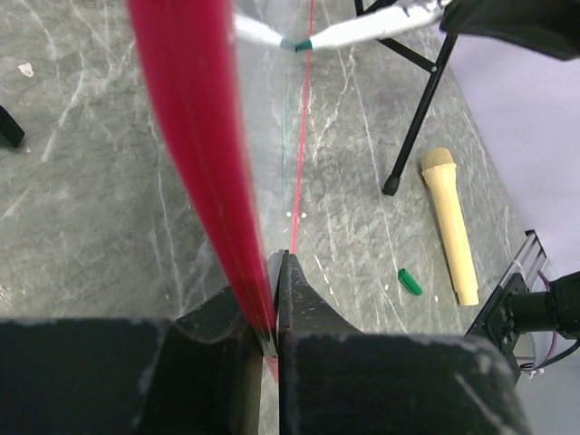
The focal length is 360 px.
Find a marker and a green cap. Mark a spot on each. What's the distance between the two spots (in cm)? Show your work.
Marker: pixel (395, 20), depth ≈ 13.5 cm
Green cap: pixel (405, 278), depth ≈ 44.6 cm
Gap across the image ≈ 18.4 cm
Depth gap = 44.6 - 13.5 = 31.1 cm
Distance = √(gap across the image² + depth gap²) = √(18.4² + 31.1²) = 36.1 cm
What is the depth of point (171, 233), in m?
0.281
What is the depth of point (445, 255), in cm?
52.9
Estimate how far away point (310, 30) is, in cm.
46.4
